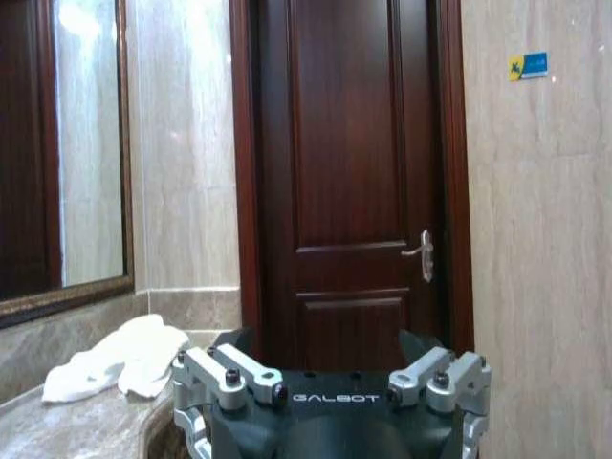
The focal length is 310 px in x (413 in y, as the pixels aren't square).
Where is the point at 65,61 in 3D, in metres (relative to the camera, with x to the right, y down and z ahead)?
(-0.975, -0.507, 1.238)

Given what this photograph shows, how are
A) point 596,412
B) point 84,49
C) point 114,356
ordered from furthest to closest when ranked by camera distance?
point 84,49, point 596,412, point 114,356

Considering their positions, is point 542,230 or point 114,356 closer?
point 114,356

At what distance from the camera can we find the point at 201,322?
45.80 inches

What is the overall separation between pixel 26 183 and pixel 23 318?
0.890m

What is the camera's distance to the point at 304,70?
1248mm

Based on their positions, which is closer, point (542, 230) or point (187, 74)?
point (542, 230)

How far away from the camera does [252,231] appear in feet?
3.757

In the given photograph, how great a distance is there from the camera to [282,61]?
125.6 cm

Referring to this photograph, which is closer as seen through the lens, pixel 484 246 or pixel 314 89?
pixel 484 246

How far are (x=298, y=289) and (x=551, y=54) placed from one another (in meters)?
1.092

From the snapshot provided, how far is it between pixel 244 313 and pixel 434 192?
79.5 centimetres

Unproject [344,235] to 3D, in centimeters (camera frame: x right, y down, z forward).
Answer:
(14.0, 1.4, 123.1)

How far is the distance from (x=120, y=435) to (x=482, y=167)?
118.1 centimetres

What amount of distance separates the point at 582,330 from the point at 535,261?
227mm

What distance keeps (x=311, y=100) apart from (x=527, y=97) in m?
0.770

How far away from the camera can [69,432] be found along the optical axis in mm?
609

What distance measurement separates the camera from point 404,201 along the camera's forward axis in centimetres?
120.4

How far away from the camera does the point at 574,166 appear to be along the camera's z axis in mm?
1049

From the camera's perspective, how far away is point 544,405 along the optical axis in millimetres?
1053

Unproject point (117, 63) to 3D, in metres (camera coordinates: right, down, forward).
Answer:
(-0.683, -0.446, 1.098)

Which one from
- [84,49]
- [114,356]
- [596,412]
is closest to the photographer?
[114,356]

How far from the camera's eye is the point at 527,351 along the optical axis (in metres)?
1.061
